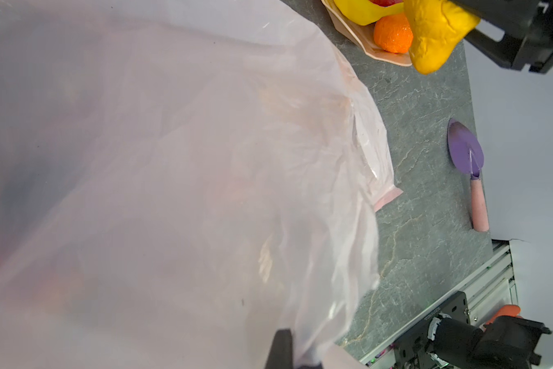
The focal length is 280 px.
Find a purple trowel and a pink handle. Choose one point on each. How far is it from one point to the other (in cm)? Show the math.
Purple trowel: at (466, 154), depth ≈ 53.0 cm
Pink handle: at (477, 194), depth ≈ 54.5 cm
Offset in the image plane ≈ 7.8 cm
Depth offset = 54.5 − 53.0 = 1.5 cm
Total distance = √(offset in the image plane² + depth offset²) = √(7.8² + 1.5²) = 7.9 cm
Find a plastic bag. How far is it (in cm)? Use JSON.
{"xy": [42, 82], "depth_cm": 20.4}
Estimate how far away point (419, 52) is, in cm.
23.8
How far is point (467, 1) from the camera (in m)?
0.192
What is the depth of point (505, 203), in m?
0.608
